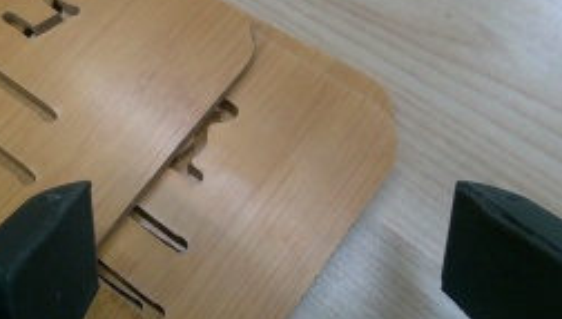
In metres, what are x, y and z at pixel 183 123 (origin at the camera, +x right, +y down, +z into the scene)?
(-0.024, -0.009, 0.120)

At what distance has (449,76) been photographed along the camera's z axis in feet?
0.459

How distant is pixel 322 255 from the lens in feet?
0.361

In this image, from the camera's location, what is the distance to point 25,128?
4.56 inches

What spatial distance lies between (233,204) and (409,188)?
46 millimetres

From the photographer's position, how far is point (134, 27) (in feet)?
0.425

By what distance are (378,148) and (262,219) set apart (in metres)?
0.034

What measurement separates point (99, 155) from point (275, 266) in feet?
0.165

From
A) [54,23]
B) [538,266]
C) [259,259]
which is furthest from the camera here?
[54,23]

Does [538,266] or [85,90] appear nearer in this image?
[538,266]

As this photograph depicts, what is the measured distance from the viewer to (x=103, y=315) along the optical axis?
101 mm

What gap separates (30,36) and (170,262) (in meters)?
0.074

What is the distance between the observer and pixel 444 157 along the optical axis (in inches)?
5.13

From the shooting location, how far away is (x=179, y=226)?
0.360 feet

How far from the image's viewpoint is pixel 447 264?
0.306 feet

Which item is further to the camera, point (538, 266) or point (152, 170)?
point (152, 170)

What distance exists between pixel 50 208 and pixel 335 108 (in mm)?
74

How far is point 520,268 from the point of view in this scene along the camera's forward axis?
75mm

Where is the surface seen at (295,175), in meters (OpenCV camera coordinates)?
(0.003, 0.004, 0.117)

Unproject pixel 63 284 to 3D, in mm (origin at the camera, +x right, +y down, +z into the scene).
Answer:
(-34, 19, 71)

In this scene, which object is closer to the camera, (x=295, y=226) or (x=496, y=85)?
(x=295, y=226)

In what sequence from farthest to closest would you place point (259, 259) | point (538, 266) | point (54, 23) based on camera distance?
point (54, 23) → point (259, 259) → point (538, 266)

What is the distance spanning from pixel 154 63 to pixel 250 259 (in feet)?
0.188
